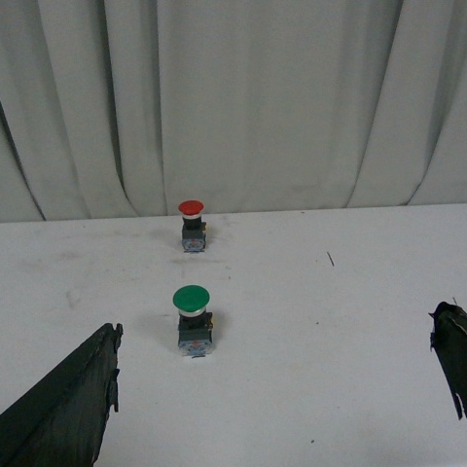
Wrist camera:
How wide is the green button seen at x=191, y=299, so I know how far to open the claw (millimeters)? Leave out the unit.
39

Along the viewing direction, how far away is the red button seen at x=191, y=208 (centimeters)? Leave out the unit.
61.3

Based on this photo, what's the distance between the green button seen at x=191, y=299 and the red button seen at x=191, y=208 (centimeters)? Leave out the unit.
22.5

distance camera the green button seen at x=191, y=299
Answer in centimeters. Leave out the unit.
41.9

